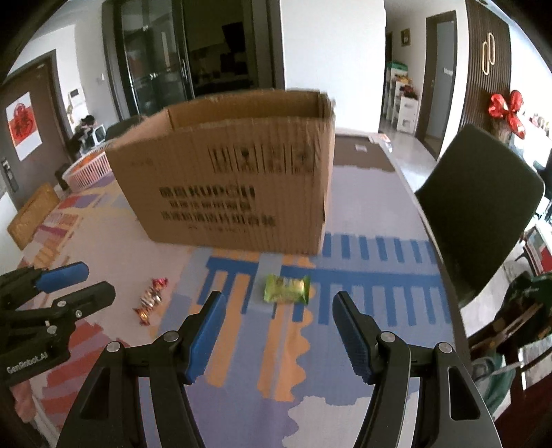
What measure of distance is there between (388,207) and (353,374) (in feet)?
0.774

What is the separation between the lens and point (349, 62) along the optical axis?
85.3 centimetres

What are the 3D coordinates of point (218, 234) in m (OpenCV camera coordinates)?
(-0.066, -0.004, 0.226)

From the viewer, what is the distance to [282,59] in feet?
2.998

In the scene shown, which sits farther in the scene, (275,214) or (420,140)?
(420,140)

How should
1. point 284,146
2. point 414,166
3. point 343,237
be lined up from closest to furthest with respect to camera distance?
point 284,146 → point 343,237 → point 414,166

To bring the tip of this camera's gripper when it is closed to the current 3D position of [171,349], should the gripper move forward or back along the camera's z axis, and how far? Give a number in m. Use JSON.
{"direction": "back", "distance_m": 0.065}

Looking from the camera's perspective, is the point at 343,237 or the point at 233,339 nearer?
the point at 233,339

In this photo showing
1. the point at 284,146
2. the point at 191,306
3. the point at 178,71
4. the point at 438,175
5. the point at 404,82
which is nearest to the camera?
the point at 284,146

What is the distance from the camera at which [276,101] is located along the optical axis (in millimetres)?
231

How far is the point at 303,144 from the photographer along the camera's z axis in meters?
0.136

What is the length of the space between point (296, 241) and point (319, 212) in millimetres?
45

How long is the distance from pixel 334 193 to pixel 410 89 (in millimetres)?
3536

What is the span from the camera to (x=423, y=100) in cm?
209.0

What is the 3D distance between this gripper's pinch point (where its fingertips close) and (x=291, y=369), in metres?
0.077

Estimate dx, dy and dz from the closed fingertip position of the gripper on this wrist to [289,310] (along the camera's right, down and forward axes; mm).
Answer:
(9, 32, 62)

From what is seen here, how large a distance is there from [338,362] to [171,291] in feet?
0.603

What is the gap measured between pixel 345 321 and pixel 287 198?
112 millimetres

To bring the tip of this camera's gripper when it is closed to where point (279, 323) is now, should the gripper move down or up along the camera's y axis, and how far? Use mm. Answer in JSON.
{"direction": "down", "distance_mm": 41}

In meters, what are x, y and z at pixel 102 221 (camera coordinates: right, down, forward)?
(-0.347, -0.031, 0.313)

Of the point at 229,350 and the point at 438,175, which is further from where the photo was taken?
the point at 438,175

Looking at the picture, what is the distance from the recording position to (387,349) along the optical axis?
6.5 cm

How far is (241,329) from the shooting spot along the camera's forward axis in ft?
0.589

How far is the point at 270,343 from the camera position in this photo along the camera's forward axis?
17.0cm

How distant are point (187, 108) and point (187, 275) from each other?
0.232 meters

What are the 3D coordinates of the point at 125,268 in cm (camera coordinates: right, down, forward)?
(-21.0, 4.3, 23.3)

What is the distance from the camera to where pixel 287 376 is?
0.486ft
